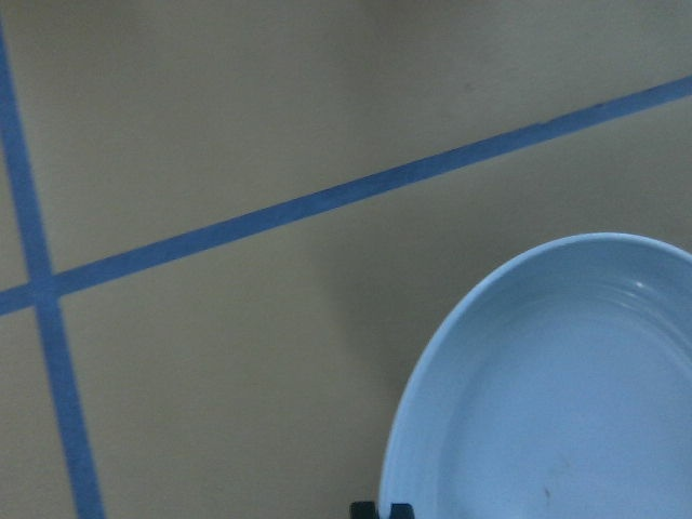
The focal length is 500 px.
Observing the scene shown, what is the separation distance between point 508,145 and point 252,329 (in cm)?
16.6

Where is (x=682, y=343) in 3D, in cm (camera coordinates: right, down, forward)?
(14.5, 3.5, 21.5)

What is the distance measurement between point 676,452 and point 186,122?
0.882ft

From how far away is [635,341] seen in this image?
215 millimetres

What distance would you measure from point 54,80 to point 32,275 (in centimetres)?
9.8

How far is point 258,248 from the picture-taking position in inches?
9.59

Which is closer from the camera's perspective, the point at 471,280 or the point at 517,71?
the point at 471,280

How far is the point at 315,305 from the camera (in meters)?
0.242

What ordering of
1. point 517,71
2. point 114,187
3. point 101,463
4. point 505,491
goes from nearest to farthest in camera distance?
point 505,491, point 101,463, point 114,187, point 517,71

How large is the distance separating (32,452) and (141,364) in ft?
0.185

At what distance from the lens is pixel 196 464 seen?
0.728 ft

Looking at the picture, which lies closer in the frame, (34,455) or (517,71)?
(34,455)

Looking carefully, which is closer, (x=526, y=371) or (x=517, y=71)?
(x=526, y=371)

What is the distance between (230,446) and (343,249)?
10.5 centimetres

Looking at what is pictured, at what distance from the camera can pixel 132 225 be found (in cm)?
23.9

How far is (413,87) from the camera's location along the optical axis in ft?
0.890

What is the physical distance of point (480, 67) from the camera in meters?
0.278

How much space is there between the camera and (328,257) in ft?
0.810

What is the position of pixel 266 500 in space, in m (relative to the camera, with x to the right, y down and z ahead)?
(-0.035, 0.106, 0.223)

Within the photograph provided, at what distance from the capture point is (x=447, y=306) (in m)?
0.249

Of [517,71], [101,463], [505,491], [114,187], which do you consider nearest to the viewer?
[505,491]

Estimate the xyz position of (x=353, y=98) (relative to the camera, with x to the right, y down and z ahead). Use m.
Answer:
(0.004, -0.086, 0.265)

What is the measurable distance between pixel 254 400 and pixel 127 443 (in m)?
0.058
